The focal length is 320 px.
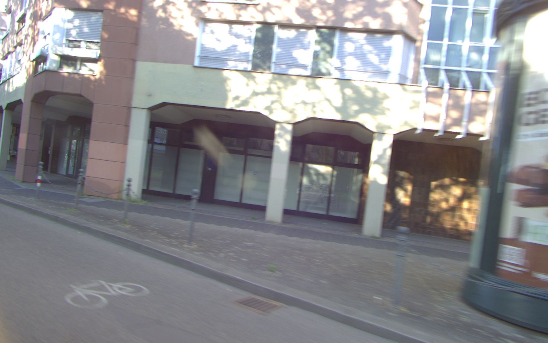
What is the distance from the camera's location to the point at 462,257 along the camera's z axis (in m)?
8.12

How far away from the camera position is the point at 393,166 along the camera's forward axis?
39.7 ft

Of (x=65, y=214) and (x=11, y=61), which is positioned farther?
(x=11, y=61)

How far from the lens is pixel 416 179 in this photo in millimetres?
11923

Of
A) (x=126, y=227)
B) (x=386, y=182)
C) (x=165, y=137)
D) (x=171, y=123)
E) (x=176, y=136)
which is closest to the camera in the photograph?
(x=126, y=227)

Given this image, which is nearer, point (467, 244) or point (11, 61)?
point (467, 244)

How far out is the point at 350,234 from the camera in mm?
9871

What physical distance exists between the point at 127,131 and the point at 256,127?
4827mm

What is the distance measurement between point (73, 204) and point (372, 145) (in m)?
10.3

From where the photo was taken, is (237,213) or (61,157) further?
(61,157)

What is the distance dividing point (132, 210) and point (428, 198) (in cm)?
1031

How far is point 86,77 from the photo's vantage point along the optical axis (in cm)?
1134

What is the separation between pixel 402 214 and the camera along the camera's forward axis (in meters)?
11.9

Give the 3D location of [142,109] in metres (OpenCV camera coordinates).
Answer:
(-4.49, -2.05, 11.11)

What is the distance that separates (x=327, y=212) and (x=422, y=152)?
13.9 feet

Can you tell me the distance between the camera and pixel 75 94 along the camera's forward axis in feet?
37.4

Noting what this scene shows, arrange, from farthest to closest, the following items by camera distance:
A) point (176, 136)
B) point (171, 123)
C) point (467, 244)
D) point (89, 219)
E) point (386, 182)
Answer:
point (176, 136), point (171, 123), point (467, 244), point (386, 182), point (89, 219)

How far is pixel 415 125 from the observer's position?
968 cm

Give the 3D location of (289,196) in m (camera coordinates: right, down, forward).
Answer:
(0.65, 1.01, 12.97)

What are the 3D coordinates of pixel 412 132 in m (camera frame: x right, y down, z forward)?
(4.54, -1.22, 10.30)

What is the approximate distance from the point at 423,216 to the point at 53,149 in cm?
2068

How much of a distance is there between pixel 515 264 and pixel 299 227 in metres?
6.56

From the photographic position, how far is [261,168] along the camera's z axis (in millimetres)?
13226
